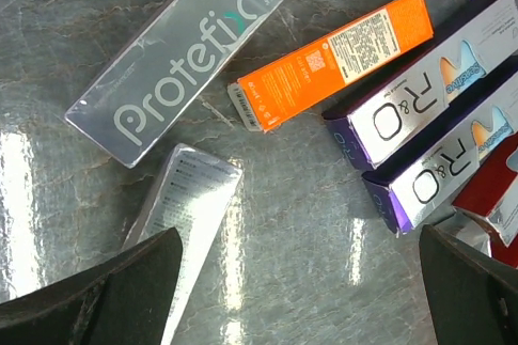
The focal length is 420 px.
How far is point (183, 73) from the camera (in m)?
0.242
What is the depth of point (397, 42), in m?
0.308
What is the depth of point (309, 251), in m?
0.341
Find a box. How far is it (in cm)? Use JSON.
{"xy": [156, 75], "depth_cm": 23.6}
